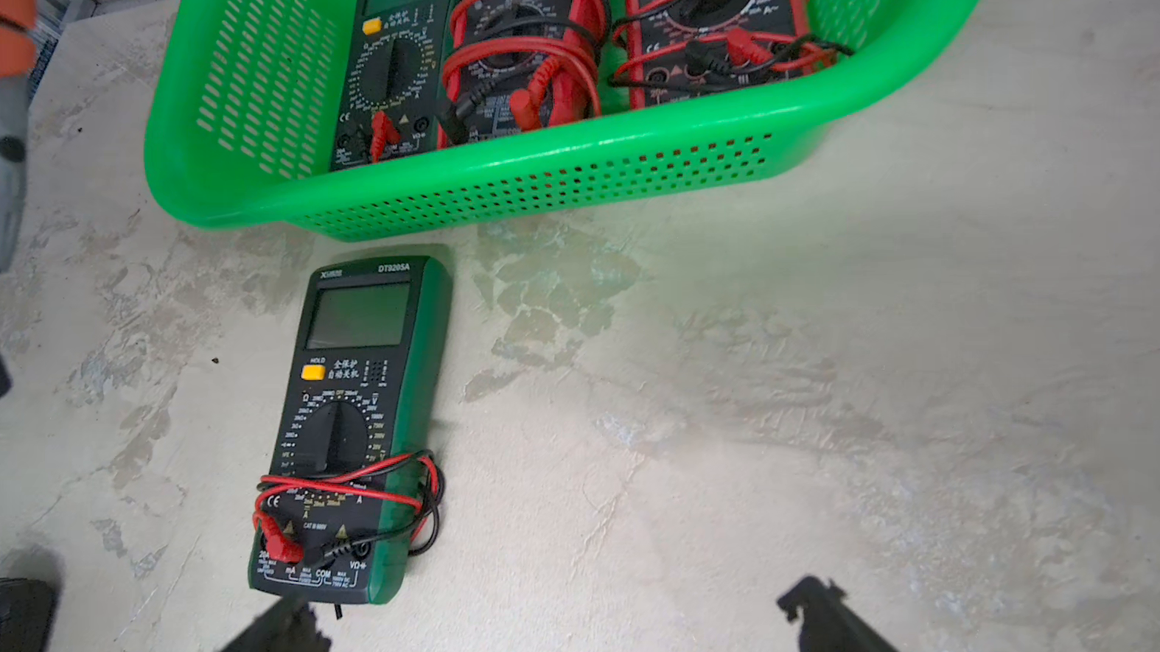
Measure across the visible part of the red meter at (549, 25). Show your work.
Actual size ~ 8.8 cm
Edges: (451, 21), (607, 28)
Size in the image = sqrt((607 - 451)**2 + (28 - 21)**2) = 156 px
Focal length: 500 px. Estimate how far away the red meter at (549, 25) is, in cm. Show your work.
Depth = focal length * actual size / size in the image = 500 * 8.8 / 156 = 28.2 cm
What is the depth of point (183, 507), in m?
0.32
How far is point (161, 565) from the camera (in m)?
0.31
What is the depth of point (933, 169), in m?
0.24
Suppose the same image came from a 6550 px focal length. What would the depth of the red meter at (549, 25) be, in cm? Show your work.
Depth = focal length * actual size / size in the image = 6550 * 8.8 / 156 = 369.5 cm
